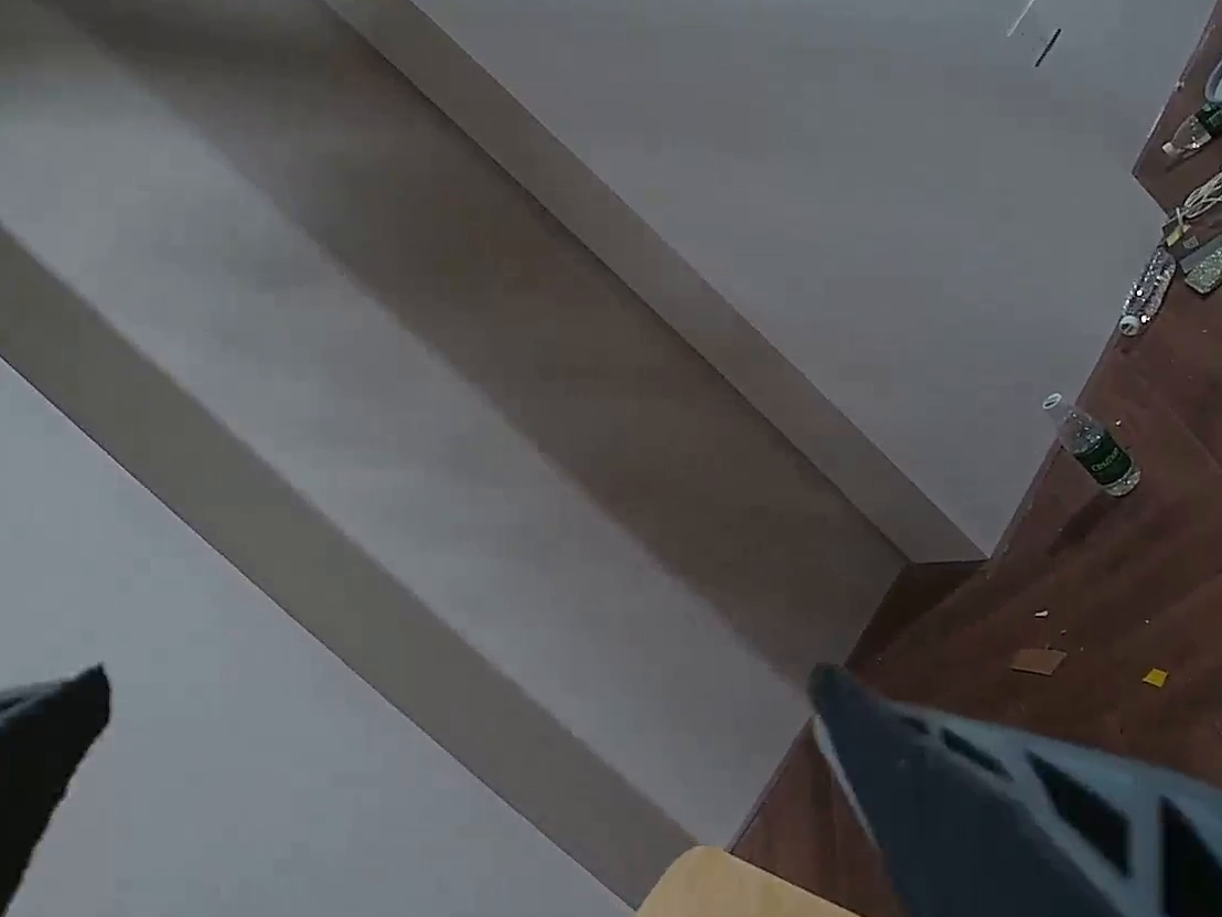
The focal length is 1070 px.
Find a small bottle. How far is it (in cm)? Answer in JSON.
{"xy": [1090, 440], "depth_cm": 152.6}
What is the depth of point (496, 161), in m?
1.785
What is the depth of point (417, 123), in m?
1.761
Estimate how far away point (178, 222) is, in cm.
162.1
